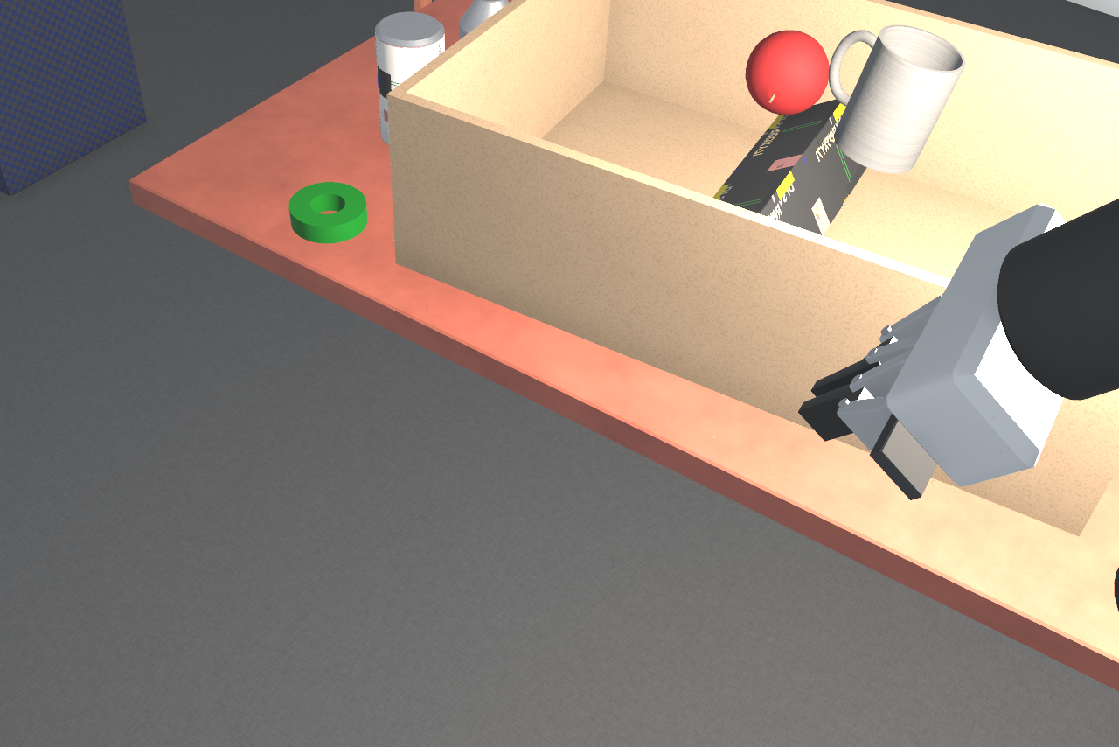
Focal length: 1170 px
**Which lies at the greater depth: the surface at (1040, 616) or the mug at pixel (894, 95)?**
mug at pixel (894, 95)

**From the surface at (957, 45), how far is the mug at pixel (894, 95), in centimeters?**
13.5

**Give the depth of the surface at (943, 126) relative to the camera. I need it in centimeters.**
113.5

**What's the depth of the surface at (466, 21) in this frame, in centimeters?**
115.6

